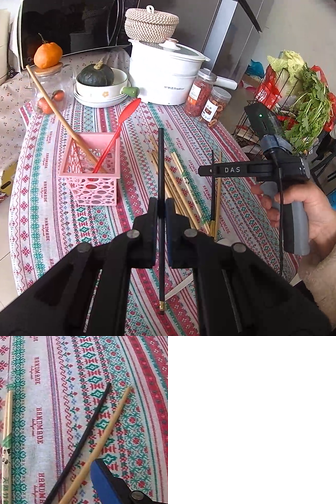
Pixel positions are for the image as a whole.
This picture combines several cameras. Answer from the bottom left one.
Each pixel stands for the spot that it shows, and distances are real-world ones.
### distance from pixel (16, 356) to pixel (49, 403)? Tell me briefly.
Roughly 8.5 centimetres in a straight line.

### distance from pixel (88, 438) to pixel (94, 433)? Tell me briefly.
Roughly 0.7 centimetres in a straight line.

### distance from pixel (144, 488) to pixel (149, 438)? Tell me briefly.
Roughly 5.0 centimetres in a straight line.

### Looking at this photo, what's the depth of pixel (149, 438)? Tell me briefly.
Roughly 17.1 centimetres.

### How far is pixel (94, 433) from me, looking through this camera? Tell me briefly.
About 17.5 centimetres from the camera.

